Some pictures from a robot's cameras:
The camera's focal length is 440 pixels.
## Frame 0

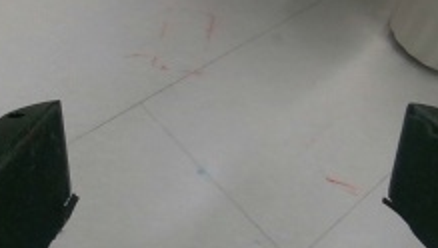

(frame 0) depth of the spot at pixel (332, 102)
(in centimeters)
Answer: 20.6 centimeters
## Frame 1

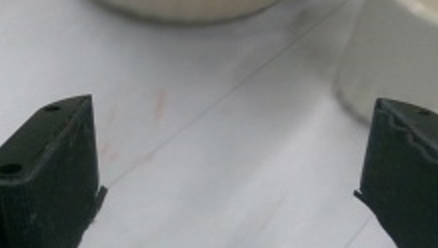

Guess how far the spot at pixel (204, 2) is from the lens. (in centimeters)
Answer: 23.1 centimeters
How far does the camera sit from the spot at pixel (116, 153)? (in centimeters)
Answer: 20.2 centimeters
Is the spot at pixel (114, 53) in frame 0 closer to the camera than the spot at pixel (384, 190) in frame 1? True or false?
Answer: false
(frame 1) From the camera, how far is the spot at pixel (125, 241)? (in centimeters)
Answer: 17.6 centimeters
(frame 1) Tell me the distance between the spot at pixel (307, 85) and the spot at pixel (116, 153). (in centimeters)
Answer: 10.8 centimeters
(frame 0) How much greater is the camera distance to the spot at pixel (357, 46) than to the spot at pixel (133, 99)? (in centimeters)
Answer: 3.9 centimeters
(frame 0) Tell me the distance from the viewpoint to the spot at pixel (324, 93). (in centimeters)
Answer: 20.9 centimeters
